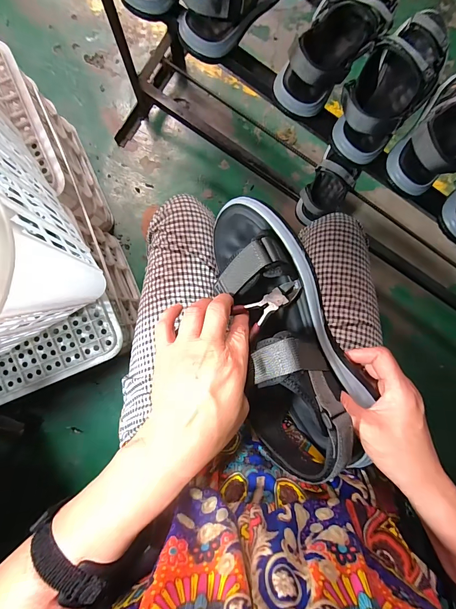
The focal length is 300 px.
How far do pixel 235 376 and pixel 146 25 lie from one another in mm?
1119

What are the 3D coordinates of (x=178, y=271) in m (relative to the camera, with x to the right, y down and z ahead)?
(-0.068, -0.045, 0.417)

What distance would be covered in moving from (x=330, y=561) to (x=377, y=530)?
0.103 m

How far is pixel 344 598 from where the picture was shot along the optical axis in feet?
0.633

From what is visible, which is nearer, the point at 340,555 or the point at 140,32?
the point at 340,555

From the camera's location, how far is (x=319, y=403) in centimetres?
25.0

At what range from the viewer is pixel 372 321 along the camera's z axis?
43.6 centimetres

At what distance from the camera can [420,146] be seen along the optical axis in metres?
0.481

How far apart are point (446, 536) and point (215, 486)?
0.194m

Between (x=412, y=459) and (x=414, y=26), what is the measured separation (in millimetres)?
623

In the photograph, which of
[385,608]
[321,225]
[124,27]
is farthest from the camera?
[124,27]

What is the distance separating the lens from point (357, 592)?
7.66 inches

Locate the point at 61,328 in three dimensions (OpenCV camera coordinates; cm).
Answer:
(-34.1, 4.9, 62.2)

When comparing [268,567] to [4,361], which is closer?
[268,567]

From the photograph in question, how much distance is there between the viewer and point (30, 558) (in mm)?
226

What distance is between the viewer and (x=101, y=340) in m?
0.627

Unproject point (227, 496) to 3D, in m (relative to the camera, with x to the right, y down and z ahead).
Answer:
(-0.001, 0.181, 0.289)

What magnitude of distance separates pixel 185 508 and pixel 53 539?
9.9 centimetres

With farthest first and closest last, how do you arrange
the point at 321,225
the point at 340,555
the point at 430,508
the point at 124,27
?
the point at 124,27, the point at 321,225, the point at 430,508, the point at 340,555

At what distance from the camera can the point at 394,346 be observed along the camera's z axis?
1014 millimetres

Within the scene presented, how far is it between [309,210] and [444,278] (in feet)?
1.768

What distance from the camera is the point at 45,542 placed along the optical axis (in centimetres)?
22.6

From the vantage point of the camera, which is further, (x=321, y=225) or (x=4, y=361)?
(x=4, y=361)
